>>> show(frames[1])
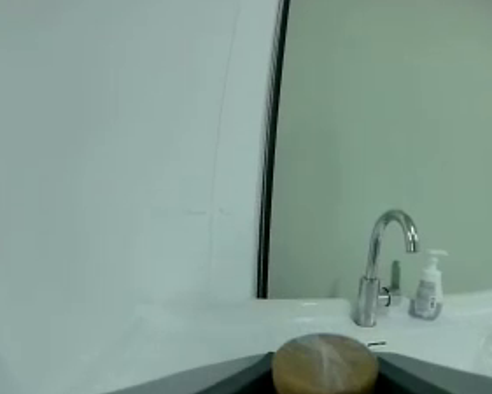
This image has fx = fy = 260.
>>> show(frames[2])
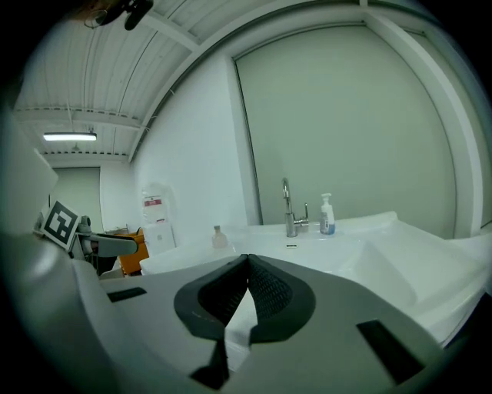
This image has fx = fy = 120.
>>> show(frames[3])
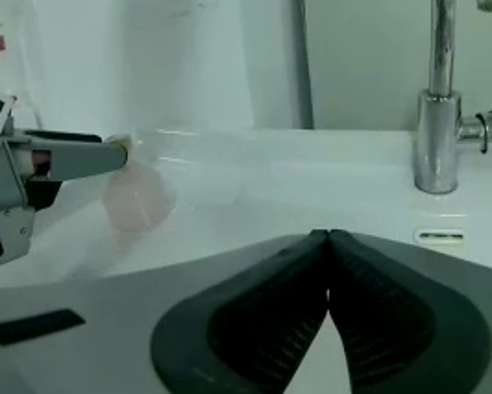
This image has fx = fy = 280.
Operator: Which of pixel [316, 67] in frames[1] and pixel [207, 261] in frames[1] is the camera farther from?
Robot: pixel [316, 67] in frames[1]
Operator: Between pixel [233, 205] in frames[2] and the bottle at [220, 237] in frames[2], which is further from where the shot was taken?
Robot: pixel [233, 205] in frames[2]
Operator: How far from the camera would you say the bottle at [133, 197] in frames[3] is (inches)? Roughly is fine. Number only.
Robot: 13
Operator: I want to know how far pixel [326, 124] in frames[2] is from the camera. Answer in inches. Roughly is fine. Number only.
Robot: 22
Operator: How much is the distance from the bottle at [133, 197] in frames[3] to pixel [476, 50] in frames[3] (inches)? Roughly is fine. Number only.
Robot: 21
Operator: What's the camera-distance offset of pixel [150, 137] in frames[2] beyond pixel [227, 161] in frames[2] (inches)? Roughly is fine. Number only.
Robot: 38
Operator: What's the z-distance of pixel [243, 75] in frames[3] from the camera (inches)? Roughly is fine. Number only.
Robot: 15
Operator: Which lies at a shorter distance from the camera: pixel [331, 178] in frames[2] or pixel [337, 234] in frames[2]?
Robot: pixel [337, 234] in frames[2]
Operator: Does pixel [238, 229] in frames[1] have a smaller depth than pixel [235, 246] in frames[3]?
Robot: no
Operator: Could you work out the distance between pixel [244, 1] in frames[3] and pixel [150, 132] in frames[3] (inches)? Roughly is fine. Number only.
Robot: 12
